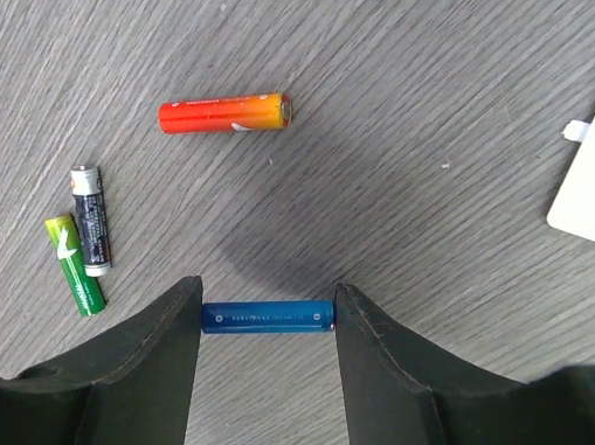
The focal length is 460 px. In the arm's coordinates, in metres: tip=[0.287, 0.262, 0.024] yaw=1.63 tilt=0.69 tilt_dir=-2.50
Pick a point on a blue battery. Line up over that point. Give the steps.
Blue battery: pixel (304, 315)
Spot straight below the gripper: (267, 294)
Error right in the picture: about 0.014 m
Error up in the picture: about -0.004 m
Picture right, in the arm's axes = (cos(yaw), sin(yaw)) = (cos(1.63), sin(1.63)) = (-0.059, 0.998)
Picture up, in the arm's axes = (-sin(yaw), cos(yaw)) = (-0.998, -0.059)
Move = error right * picture right + error up * picture up = 0.014 * (-0.059, 0.998) + (-0.004) * (-0.998, -0.059) = (0.003, 0.014) m
Target = tip + move = (0.287, 0.262) + (0.003, 0.014) = (0.290, 0.276) m
Length of the move = sqrt(0.003^2 + 0.014^2) = 0.014 m
Lined up before moving (within 0.02 m)? 0.014 < 0.02, so yes
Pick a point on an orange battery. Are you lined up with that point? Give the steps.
Orange battery: pixel (268, 111)
Spot straight below the gripper: (267, 294)
Error right in the picture: about 0.000 m
Error up in the picture: about 0.058 m
Picture right, in the arm's axes = (cos(yaw), sin(yaw)) = (cos(1.63), sin(1.63)) = (-0.059, 0.998)
Picture up, in the arm's axes = (-sin(yaw), cos(yaw)) = (-0.998, -0.059)
Move = error right * picture right + error up * picture up = 0.000 * (-0.059, 0.998) + 0.058 * (-0.998, -0.059) = (-0.058, -0.003) m
Target = tip + move = (0.287, 0.262) + (-0.058, -0.003) = (0.229, 0.259) m
Length of the move = sqrt((-0.058)^2 + (-0.003)^2) = 0.058 m
Lined up (within 0.02 m)? 0.058 >= 0.02, so no
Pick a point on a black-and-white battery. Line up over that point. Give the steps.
Black-and-white battery: pixel (85, 178)
Spot straight below the gripper: (267, 294)
Error right in the picture: about -0.073 m
Error up in the picture: about 0.032 m
Picture right, in the arm's axes = (cos(yaw), sin(yaw)) = (cos(1.63), sin(1.63)) = (-0.059, 0.998)
Picture up, in the arm's axes = (-sin(yaw), cos(yaw)) = (-0.998, -0.059)
Move = error right * picture right + error up * picture up = -0.073 * (-0.059, 0.998) + 0.032 * (-0.998, -0.059) = (-0.028, -0.075) m
Target = tip + move = (0.287, 0.262) + (-0.028, -0.075) = (0.259, 0.187) m
Length of the move = sqrt((-0.028)^2 + (-0.075)^2) = 0.080 m
Lined up before moving (within 0.02 m)? 0.080 >= 0.02, so no
